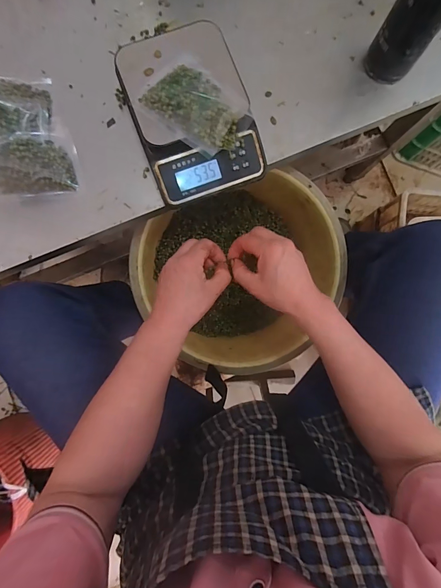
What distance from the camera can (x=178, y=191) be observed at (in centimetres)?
43.8

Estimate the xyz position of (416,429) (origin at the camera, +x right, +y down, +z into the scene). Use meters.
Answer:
(0.203, 0.140, 0.332)

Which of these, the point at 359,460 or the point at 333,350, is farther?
the point at 359,460

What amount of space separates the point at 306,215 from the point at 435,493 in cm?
46.3

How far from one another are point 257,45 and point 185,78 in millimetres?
175

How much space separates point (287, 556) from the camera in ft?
0.68

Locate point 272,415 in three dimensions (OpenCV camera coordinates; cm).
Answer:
(6.8, 15.7, 41.3)

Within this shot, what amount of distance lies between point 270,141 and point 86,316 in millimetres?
362

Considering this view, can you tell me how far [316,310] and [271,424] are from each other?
162 mm

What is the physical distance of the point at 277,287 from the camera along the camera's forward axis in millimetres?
371

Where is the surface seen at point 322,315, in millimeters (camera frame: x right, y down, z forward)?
(114, 24, 357)

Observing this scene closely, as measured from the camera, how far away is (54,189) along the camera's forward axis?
439 millimetres

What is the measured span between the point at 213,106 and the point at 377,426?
0.42 m

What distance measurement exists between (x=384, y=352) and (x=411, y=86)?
0.40 metres

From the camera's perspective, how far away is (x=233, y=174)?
44.5 cm

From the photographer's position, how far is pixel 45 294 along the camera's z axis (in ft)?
1.36

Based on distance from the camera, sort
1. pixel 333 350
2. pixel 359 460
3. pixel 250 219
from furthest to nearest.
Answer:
pixel 250 219 → pixel 359 460 → pixel 333 350

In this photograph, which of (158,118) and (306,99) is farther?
(306,99)

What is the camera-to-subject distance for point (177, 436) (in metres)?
0.42

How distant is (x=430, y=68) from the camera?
0.48m

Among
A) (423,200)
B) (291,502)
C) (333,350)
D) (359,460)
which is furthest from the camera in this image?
(423,200)

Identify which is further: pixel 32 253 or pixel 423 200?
pixel 423 200

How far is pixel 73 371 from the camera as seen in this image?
406 mm
